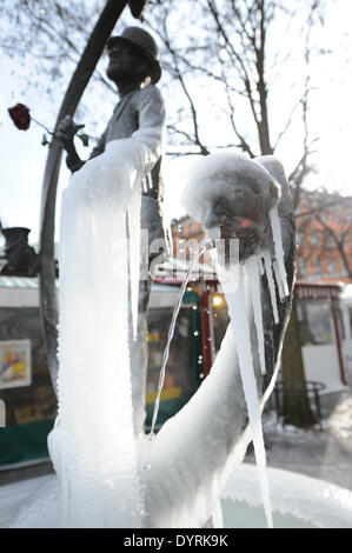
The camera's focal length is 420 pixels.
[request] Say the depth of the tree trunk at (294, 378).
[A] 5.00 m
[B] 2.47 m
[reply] A
